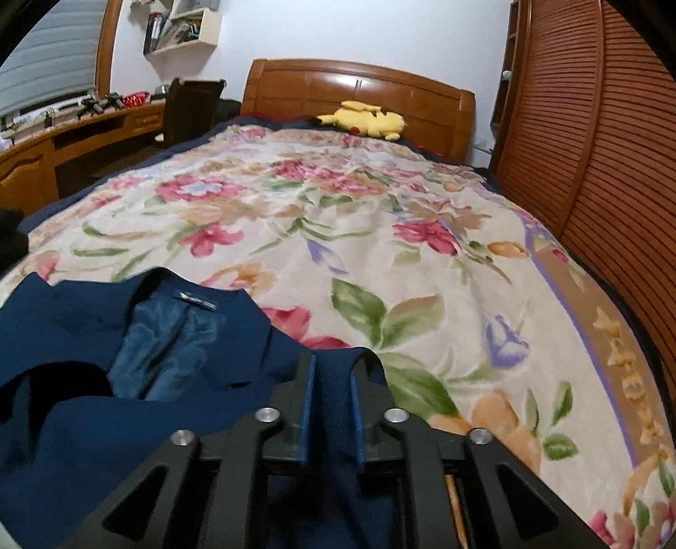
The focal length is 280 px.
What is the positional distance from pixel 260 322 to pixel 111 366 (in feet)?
0.50

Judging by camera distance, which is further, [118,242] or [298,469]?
[118,242]

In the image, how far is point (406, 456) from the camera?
60 millimetres

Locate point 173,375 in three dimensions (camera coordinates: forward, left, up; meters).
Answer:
(0.192, 0.137, -0.083)

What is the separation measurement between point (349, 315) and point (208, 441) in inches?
9.73

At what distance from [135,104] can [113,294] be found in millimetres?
1787

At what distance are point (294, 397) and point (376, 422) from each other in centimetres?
2.9

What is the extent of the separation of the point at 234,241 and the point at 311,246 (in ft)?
0.39

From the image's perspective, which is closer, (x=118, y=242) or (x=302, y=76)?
(x=118, y=242)

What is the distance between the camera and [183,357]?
0.681ft

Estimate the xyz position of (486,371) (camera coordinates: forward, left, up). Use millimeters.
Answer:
(257, -162, -102)

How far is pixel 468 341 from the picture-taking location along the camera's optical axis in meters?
0.29

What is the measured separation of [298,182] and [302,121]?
2.907 ft

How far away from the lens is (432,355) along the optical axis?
0.872 feet

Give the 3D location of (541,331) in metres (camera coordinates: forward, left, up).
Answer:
(0.315, -0.294, -0.077)

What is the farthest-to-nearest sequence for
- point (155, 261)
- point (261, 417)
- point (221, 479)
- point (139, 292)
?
point (155, 261) → point (139, 292) → point (261, 417) → point (221, 479)

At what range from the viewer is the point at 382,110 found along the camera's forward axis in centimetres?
138.5

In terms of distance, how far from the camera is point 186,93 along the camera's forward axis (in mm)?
945

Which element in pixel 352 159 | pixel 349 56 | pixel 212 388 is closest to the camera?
pixel 212 388

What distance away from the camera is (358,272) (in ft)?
1.24

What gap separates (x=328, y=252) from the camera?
1.354 ft

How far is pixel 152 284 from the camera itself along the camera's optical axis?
0.26 meters
